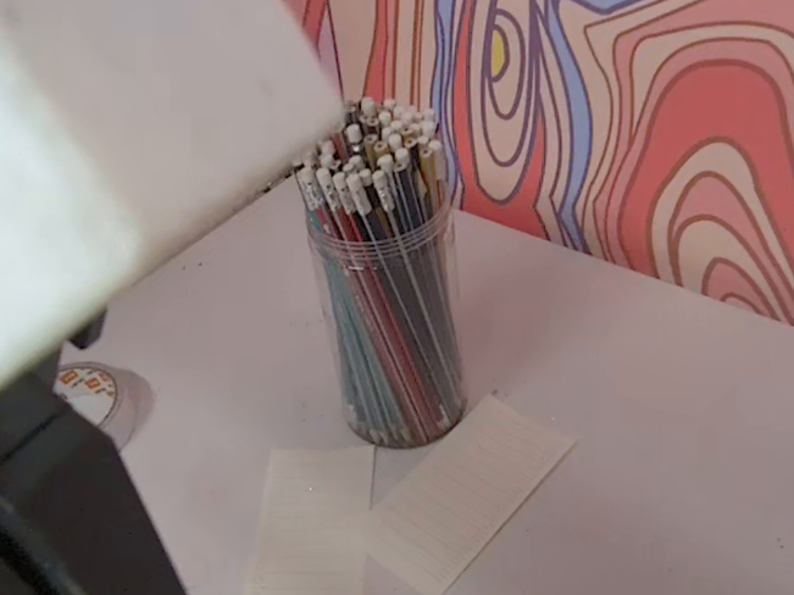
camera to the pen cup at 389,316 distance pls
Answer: It's roughly 472 mm from the lens.
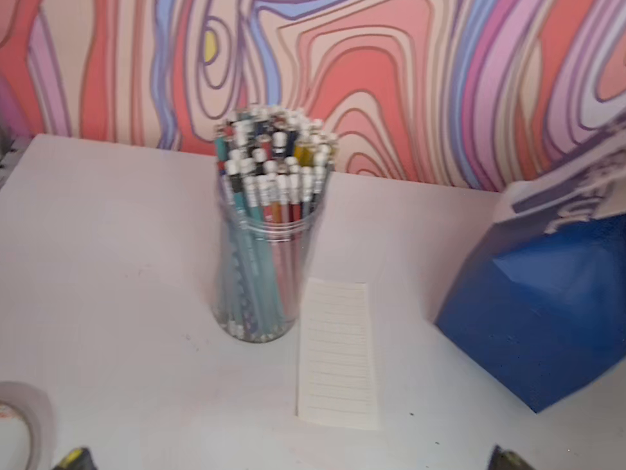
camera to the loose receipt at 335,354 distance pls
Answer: It's roughly 400 mm from the lens.
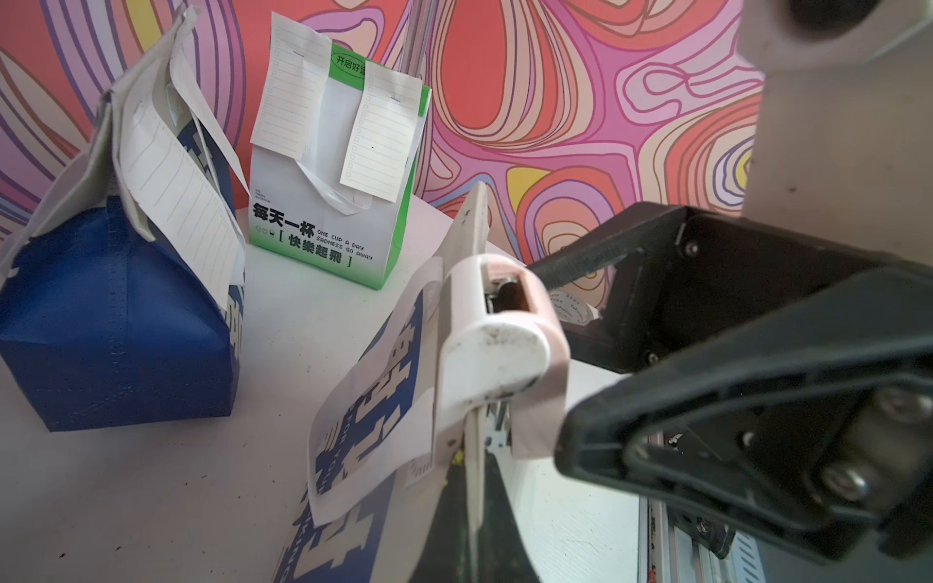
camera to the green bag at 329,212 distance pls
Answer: It's roughly 442 mm from the lens.
